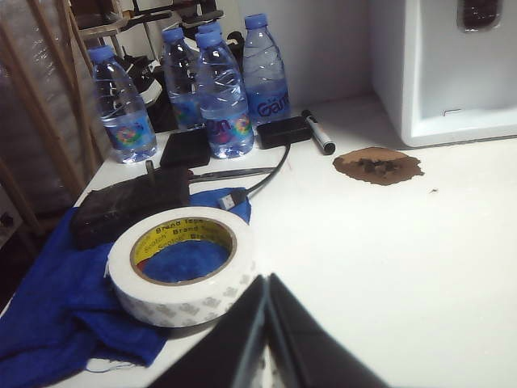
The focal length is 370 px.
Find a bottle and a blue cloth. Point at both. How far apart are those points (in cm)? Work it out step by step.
Bottle: pixel (121, 107), depth ~ 54.3 cm
Blue cloth: pixel (65, 318), depth ~ 29.3 cm
Gap in the image plane ~ 23.4 cm
Depth gap = 54.3 - 29.3 = 25.0 cm
Total distance = sqrt(gap in the image plane**2 + depth gap**2) = sqrt(23.4**2 + 25.0**2) = 34.2 cm
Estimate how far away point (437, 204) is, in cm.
35.8
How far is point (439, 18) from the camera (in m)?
0.38
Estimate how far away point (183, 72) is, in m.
0.56
